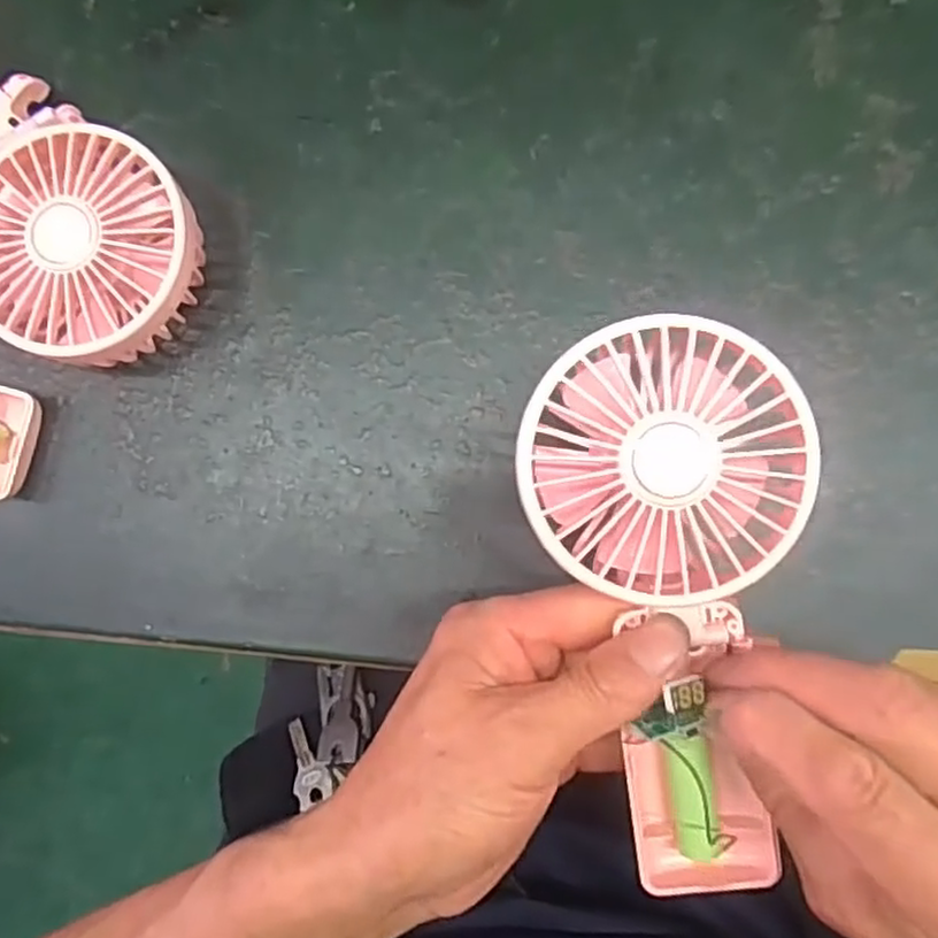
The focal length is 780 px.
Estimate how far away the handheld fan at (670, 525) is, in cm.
25.1
